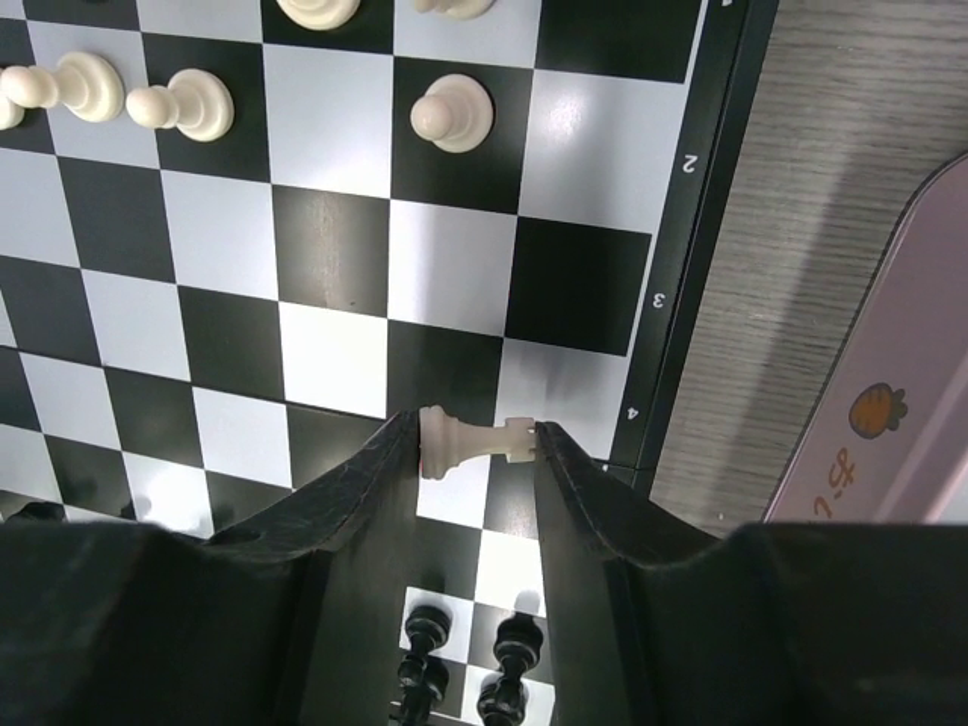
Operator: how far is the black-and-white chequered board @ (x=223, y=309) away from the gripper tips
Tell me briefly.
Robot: Looks like 8.1 cm.
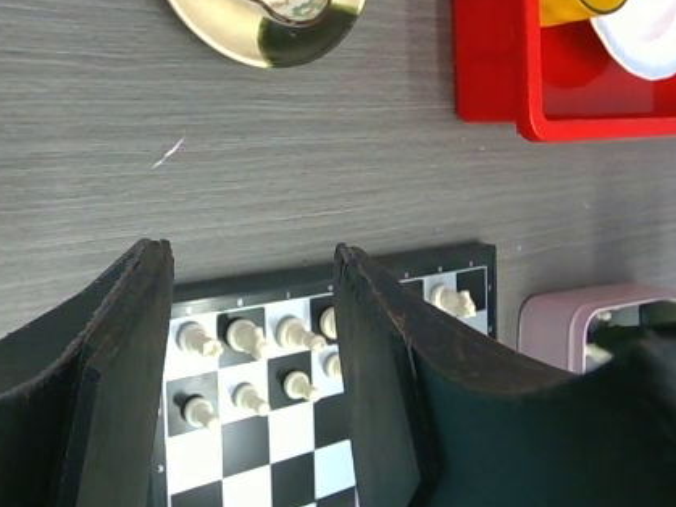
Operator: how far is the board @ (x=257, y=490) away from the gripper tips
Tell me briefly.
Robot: Looks like 27.2 cm.
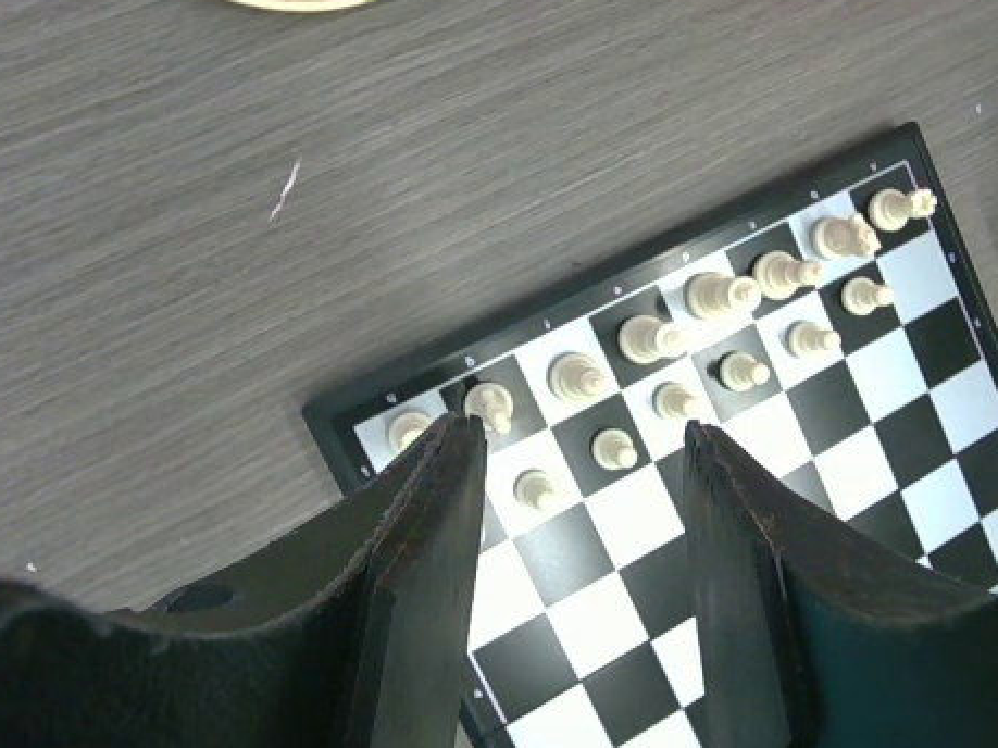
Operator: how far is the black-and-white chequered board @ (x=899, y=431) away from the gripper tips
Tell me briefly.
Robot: Looks like 25.6 cm.
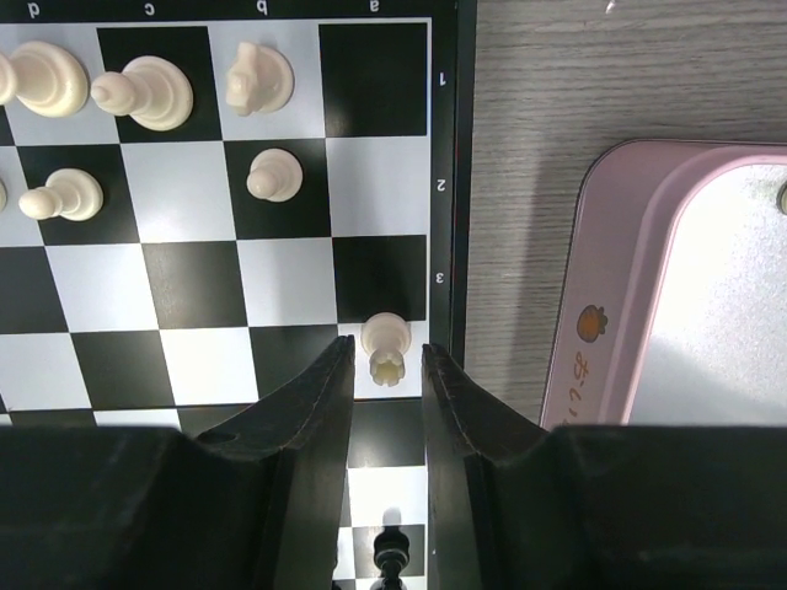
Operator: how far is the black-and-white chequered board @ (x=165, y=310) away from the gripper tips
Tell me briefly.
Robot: Looks like 8.0 cm.
